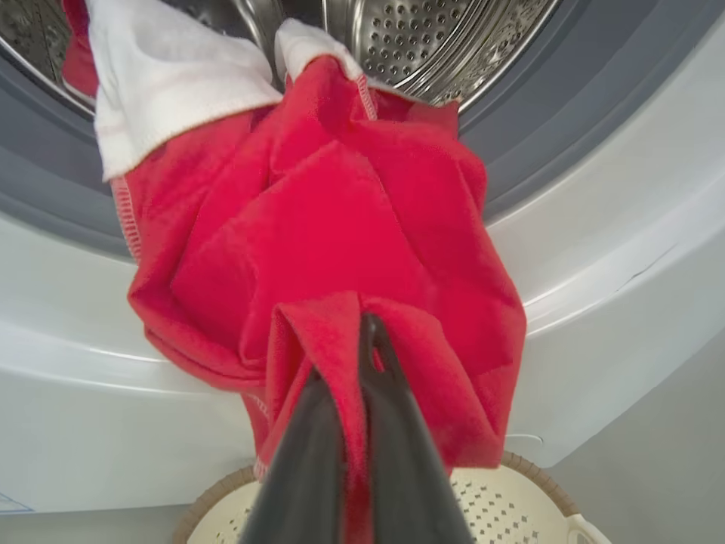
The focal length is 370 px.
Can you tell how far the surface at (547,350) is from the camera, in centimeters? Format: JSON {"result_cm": 22.4}
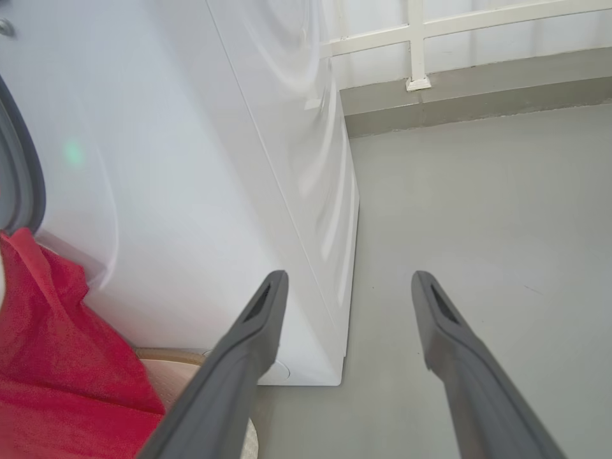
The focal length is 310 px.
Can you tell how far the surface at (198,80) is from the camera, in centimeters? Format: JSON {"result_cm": 16.7}
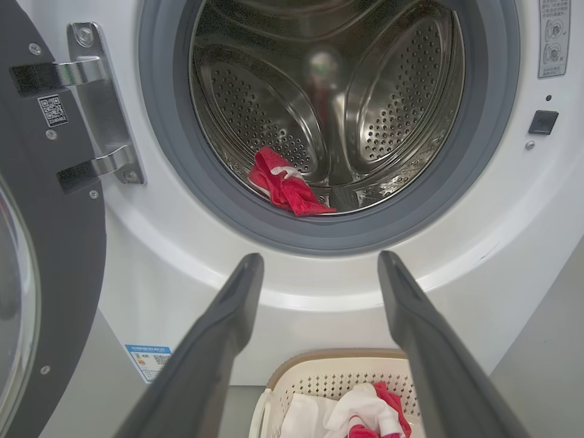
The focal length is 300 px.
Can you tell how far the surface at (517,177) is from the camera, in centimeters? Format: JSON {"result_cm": 27.9}
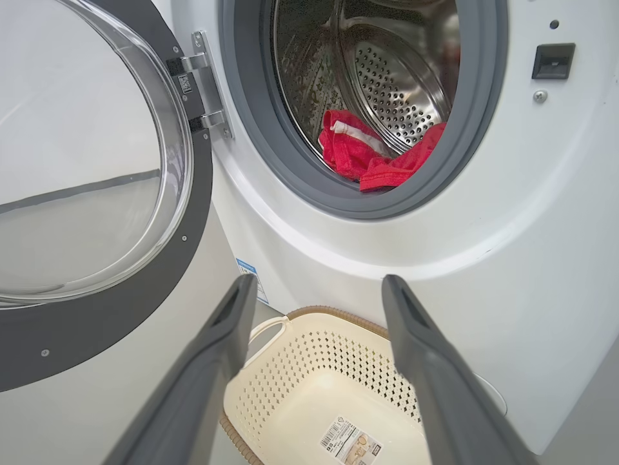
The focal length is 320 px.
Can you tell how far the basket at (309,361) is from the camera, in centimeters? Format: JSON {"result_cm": 54.0}
